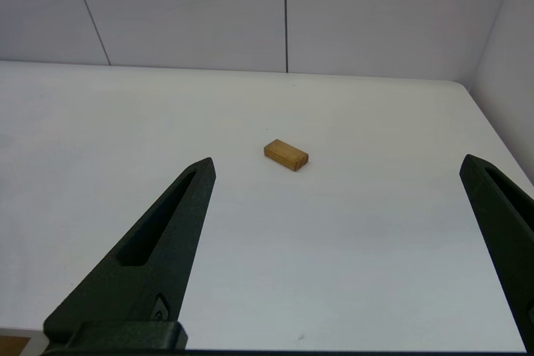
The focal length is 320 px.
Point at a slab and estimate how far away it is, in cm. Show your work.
Pixel: (285, 155)
Endpoints: (266, 145), (304, 164)
Apparent span = √((304 - 266)² + (164 - 145)²) = 42 px
Physical span ≈ 6.0 cm
Depth = focal length · physical span / apparent span = 320 · 6.0 / 42 = 45.7 cm
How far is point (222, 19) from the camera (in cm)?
59.4
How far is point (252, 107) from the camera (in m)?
0.57
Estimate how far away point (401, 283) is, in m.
0.31
